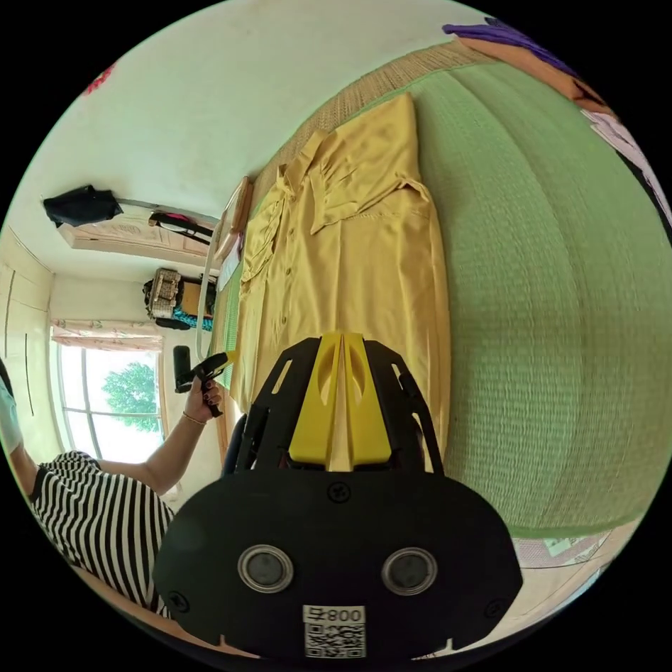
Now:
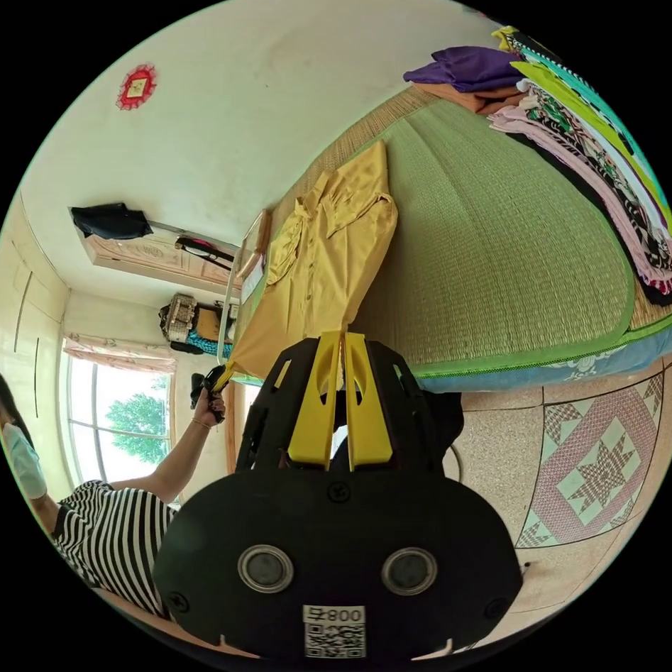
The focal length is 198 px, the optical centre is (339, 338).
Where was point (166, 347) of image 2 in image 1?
[152, 324]
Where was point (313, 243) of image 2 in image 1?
[293, 236]
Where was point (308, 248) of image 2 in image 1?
[287, 242]
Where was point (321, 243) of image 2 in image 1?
[303, 240]
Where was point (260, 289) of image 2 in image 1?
[236, 280]
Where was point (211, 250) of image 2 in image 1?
[189, 225]
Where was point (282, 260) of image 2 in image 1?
[258, 249]
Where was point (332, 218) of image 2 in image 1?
[321, 203]
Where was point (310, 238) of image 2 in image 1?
[291, 227]
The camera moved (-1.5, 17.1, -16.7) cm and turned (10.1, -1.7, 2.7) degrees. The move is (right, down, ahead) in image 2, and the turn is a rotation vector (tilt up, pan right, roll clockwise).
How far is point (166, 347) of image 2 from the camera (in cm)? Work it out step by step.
In image 1: (152, 324)
Lens distortion: too large to triangulate
Estimated depth: about 248.6 cm
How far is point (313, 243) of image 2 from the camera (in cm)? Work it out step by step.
In image 1: (293, 236)
Lens distortion: too large to triangulate
Estimated depth: about 64.5 cm
